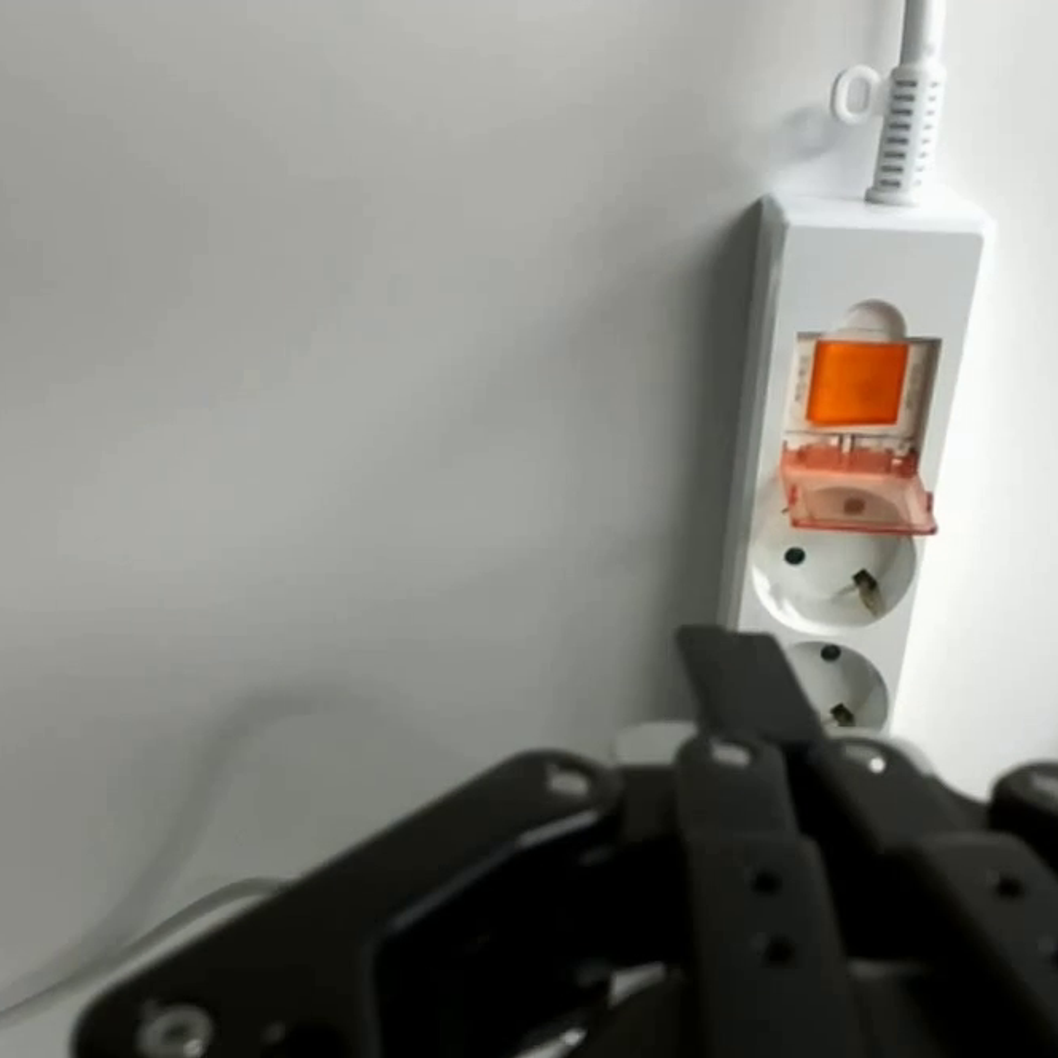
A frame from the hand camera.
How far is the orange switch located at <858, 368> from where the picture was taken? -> Approximately 27.1 cm.
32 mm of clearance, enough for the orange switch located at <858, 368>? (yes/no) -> Yes.
